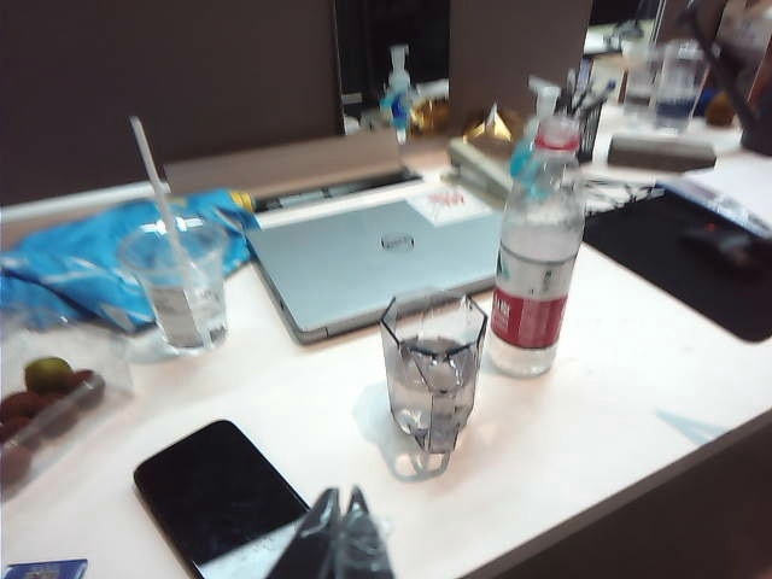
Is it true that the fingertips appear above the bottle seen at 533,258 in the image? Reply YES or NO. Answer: NO
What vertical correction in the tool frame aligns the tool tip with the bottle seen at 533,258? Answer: Down 10.8cm
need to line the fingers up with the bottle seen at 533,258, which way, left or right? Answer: Right
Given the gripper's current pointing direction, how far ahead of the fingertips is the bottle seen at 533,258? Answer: 32.7cm
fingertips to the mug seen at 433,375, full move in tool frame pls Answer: Right 3.2cm, down 15.3cm, forward 23.5cm
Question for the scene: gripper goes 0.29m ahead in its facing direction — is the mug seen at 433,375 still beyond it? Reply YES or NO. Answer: NO
